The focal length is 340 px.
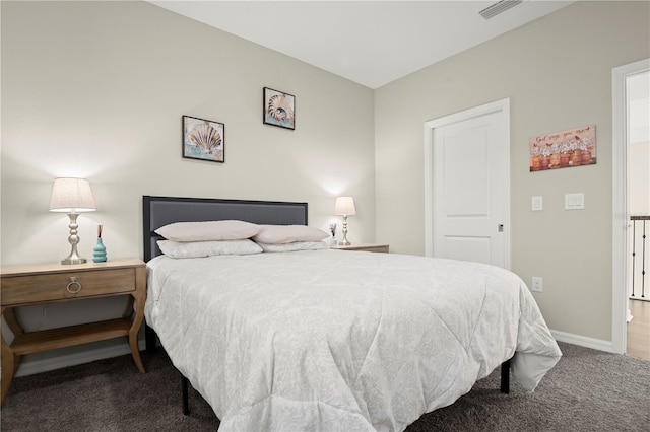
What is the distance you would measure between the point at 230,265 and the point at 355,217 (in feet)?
7.91

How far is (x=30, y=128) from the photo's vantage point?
2135mm

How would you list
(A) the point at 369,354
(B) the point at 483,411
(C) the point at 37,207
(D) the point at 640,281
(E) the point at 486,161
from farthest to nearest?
1. (D) the point at 640,281
2. (E) the point at 486,161
3. (C) the point at 37,207
4. (B) the point at 483,411
5. (A) the point at 369,354

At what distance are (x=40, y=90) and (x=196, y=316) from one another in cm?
200

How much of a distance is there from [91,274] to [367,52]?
9.83 ft

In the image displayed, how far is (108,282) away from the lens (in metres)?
2.00

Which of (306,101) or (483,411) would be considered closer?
(483,411)

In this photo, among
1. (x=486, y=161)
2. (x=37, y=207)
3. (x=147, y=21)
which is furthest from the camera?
(x=486, y=161)

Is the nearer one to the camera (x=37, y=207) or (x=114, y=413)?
(x=114, y=413)

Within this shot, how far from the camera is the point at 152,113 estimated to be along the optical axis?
2.60 metres

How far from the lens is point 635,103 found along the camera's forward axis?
13.7ft

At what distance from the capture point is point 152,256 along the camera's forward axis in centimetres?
252

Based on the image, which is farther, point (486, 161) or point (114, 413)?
point (486, 161)

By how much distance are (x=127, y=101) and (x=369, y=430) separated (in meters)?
2.67

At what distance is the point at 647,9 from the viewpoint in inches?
89.4

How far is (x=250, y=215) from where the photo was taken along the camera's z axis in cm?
304

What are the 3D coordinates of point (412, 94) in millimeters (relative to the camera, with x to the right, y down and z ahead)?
(992, -1370, 3785)

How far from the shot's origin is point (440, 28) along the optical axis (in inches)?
116

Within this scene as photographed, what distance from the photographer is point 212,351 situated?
1.12 metres

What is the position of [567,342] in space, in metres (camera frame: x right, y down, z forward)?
(1.89, 0.99, 2.61)

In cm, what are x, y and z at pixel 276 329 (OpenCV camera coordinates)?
(-13, 30, 89)

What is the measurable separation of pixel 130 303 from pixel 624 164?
3.63 meters

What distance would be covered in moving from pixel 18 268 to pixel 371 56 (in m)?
3.31
